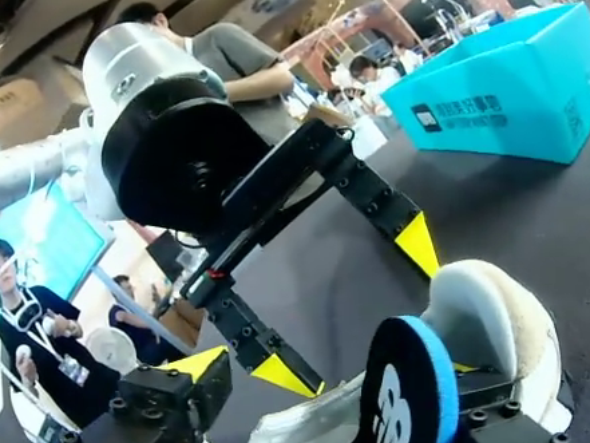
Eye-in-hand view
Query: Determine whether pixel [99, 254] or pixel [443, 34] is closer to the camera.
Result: Pixel [99, 254]
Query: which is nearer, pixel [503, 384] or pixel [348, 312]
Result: Pixel [503, 384]
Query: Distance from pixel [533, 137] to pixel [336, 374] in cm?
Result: 34.1 cm
